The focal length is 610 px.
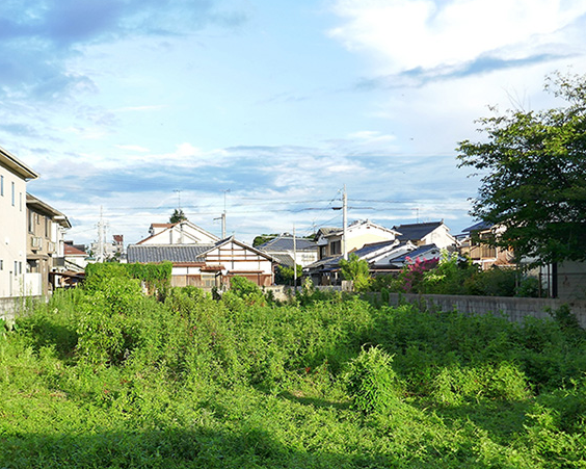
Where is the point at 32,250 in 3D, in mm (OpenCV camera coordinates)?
(-11255, 677, 26118)

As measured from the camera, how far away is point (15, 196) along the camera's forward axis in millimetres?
21825

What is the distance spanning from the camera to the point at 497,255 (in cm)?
2984

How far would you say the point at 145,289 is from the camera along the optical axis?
3521 cm

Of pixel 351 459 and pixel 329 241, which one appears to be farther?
pixel 329 241

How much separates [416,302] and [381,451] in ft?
37.5

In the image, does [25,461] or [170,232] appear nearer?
[25,461]

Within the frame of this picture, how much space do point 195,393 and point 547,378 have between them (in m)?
5.22

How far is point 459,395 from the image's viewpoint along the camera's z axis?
8810mm

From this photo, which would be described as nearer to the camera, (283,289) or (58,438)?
(58,438)

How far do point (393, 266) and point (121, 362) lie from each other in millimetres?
27974

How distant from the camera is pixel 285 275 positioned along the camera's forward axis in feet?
171

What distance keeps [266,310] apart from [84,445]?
10.2m

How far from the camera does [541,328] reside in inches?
420

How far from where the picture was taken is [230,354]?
1049 centimetres

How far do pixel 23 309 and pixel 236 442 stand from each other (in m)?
10.6

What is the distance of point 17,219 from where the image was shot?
859 inches

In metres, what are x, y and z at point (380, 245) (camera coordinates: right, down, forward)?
(6.22, 0.82, 43.69)

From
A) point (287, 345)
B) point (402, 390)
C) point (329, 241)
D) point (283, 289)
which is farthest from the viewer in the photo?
point (329, 241)

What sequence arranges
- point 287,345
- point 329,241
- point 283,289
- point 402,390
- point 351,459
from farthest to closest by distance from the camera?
point 329,241 > point 283,289 > point 287,345 > point 402,390 > point 351,459

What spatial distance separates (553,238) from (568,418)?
6.34 meters

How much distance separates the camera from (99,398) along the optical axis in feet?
27.2

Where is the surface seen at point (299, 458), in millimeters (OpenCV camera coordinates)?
(61, 2052, 5628)
